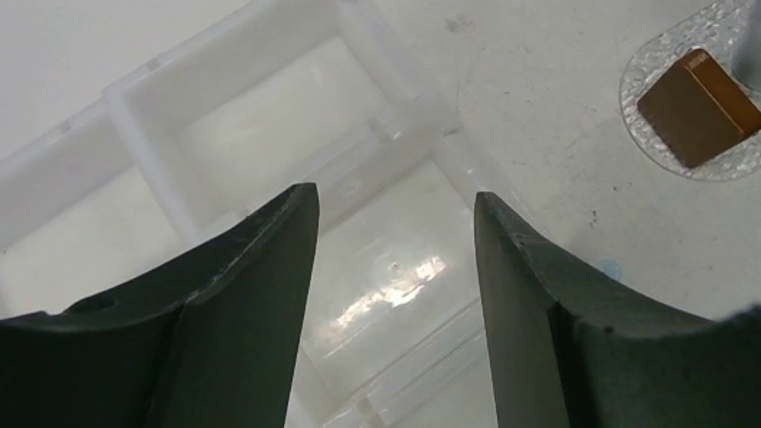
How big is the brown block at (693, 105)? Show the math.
Real size ≈ 5.8 cm
Opposite edges: (665, 72), (729, 147)
Size in the image = √((729 − 665)² + (147 − 72)²) = 99 px
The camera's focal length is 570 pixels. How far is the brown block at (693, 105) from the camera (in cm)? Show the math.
Depth = focal length × real size / size in the image = 570 × 5.8 / 99 = 33.4 cm
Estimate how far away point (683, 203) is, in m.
0.390
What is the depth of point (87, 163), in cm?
37.2
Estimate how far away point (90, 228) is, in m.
0.400
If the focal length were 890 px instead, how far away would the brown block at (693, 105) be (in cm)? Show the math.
Depth = focal length × real size / size in the image = 890 × 5.8 / 99 = 52.1 cm
